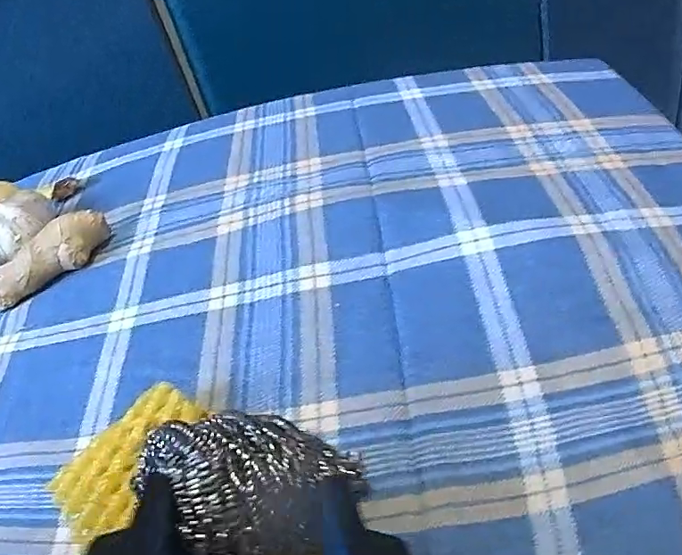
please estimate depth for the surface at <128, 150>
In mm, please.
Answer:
Around 348 mm.
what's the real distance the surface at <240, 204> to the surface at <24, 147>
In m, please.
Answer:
Around 0.358 m.
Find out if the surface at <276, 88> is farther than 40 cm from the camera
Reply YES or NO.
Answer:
YES.
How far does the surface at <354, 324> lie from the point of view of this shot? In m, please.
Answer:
Around 0.200 m.
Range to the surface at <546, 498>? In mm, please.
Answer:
Around 141 mm.
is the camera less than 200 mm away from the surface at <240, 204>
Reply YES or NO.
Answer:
NO.
